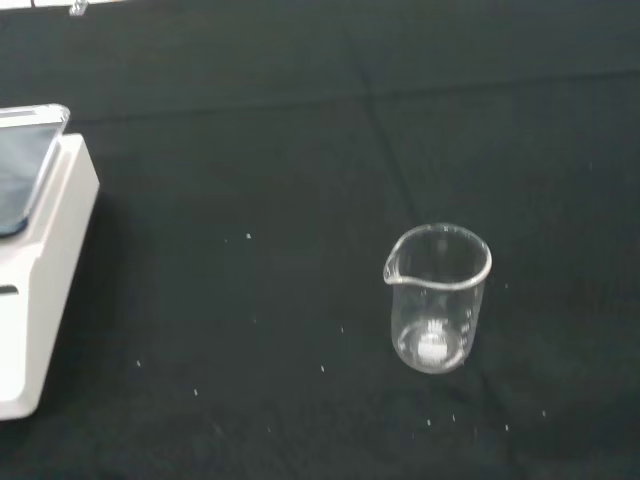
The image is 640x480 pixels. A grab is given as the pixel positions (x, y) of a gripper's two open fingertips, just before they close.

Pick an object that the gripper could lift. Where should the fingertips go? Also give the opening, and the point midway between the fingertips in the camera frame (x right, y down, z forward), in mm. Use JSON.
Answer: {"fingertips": [[368, 277], [502, 298]], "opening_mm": 77, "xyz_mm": [65, 28, 356]}

